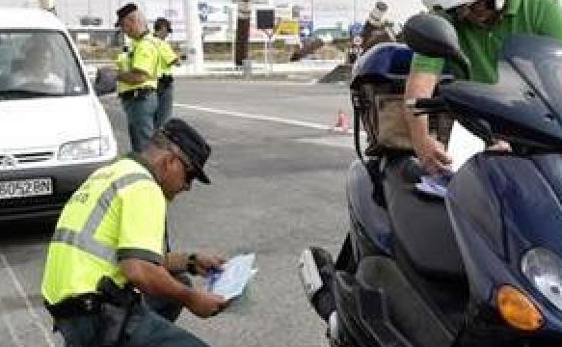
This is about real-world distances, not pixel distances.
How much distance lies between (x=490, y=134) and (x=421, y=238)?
56 centimetres

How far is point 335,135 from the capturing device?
1717cm

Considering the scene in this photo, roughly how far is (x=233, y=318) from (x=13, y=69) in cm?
431

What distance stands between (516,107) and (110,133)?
6058 mm

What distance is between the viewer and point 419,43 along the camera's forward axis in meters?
3.46

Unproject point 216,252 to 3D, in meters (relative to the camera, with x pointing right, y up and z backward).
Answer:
(-0.48, -0.58, -8.31)

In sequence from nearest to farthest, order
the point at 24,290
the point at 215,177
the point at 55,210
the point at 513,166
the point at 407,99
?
1. the point at 513,166
2. the point at 407,99
3. the point at 24,290
4. the point at 55,210
5. the point at 215,177

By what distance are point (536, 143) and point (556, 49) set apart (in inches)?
15.5

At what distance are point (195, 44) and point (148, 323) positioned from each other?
206 feet

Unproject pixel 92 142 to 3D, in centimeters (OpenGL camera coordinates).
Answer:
(-149, 25, -883)

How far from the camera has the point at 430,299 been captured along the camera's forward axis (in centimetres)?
382

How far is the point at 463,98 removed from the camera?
3473 mm

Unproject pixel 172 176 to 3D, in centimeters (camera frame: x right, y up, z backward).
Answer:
(-45, -1, -468)

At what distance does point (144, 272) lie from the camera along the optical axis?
4.45 meters

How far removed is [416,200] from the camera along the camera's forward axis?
4.08 meters

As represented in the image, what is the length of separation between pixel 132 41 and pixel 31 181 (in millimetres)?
4568

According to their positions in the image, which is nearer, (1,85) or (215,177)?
(1,85)

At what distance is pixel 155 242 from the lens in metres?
4.51

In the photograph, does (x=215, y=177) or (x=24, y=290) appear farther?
(x=215, y=177)

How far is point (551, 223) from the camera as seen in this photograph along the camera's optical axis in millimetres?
3219

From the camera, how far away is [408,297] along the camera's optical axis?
13.2 ft

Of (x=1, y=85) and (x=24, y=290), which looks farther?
(x=1, y=85)

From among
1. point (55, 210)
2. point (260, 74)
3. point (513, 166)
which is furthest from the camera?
point (260, 74)
